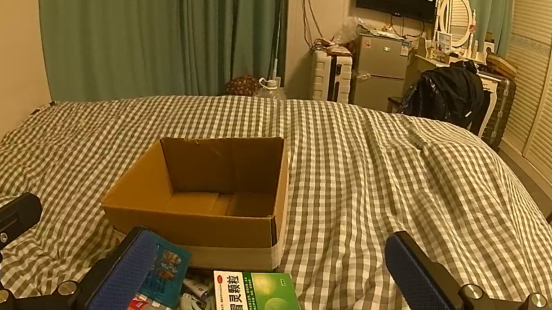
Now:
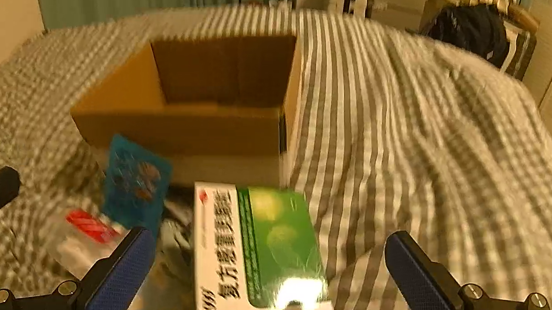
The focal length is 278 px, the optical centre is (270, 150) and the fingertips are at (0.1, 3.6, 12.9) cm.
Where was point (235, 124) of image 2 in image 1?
[238, 225]
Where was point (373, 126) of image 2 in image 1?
[348, 212]
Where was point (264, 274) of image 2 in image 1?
out of view
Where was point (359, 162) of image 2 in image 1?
[336, 244]
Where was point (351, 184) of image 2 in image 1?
[329, 262]
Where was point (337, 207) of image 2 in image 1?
[318, 280]
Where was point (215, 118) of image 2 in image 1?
[221, 219]
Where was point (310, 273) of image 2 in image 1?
out of view
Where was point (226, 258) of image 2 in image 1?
out of view
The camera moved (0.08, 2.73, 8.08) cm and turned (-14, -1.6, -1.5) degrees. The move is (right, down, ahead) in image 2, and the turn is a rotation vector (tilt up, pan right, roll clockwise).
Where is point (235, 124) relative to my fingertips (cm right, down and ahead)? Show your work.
Same point in image 1: (238, 225)
Lens distortion: too large to triangulate
Depth ≈ 20.6 cm
Right of the camera = (x - centre x) × depth / focal length = (235 - 270) × 20.6 / 278 = -2.6 cm
Down from the camera = (y - centre y) × depth / focal length = (124 - 150) × 20.6 / 278 = -1.9 cm
From the fingertips = (right, down, depth) - fingertips = (-2.6, -1.9, 20.6) - (0.1, 3.6, 12.9) = (-2.7, -5.5, 7.7) cm
Between the fingers? no
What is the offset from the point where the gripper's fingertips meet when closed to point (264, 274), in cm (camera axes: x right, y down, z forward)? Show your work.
Same point in image 1: out of view, so can't triangulate
Depth ≈ 14.3 cm
Right of the camera ≈ -0.3 cm
Down from the camera ≈ 6.9 cm
From the fingertips = (right, down, depth) - fingertips = (-0.3, 6.9, 14.3) - (0.1, 3.6, 12.9) = (-0.4, 3.3, 1.4) cm
Between the fingers? no
